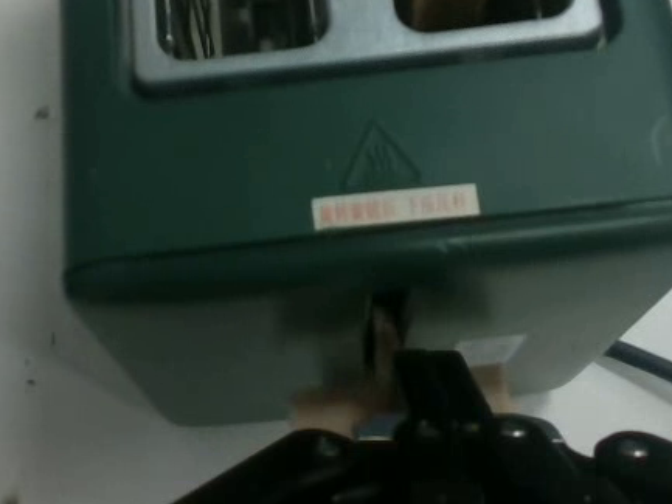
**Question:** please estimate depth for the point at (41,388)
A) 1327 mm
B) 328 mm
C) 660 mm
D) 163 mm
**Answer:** B

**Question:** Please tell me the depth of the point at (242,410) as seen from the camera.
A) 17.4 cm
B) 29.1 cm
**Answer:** B

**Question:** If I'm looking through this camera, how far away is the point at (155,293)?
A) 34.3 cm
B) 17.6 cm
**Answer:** B

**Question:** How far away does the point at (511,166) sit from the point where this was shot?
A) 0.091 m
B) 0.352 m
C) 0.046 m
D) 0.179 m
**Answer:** D

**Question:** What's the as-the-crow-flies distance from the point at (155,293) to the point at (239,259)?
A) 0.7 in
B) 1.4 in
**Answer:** A

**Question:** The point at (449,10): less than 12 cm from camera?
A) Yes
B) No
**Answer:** B

